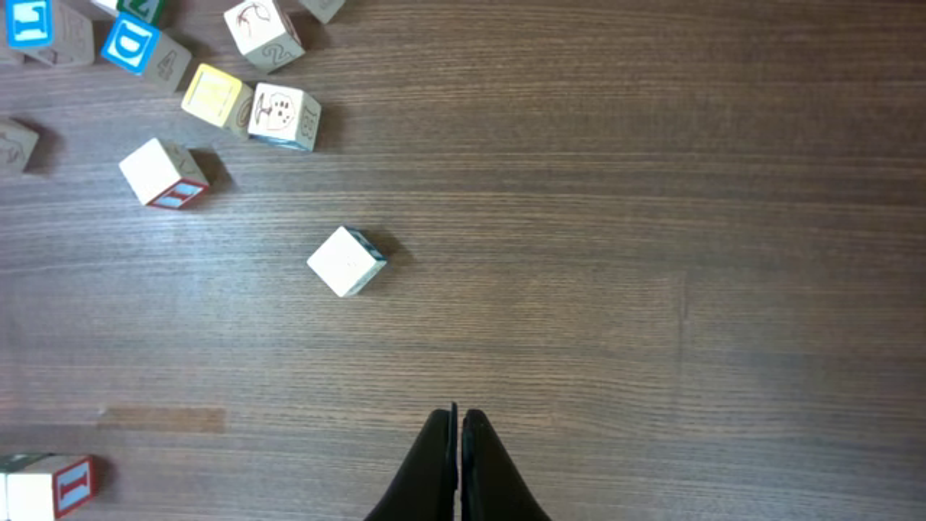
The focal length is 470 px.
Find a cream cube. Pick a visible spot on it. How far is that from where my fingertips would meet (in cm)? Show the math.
Where the fingertips would meet: pixel (457, 431), depth ~ 9.5 cm
Cream cube: pixel (287, 109), depth ~ 27.2 cm
Forward = object depth - fingertip depth = 27.2 - 9.5 = 17.7 cm
Right of the fingertips ~ -9.9 cm
Down from the fingertips ~ -12.2 cm
Straight-line distance = sqrt(forward**2 + right**2 + down**2) = sqrt(17.7**2 + (-9.9)**2 + (-12.2)**2) = 23.7 cm
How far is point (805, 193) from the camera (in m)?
0.28
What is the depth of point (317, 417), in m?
0.30
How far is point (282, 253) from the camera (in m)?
0.30
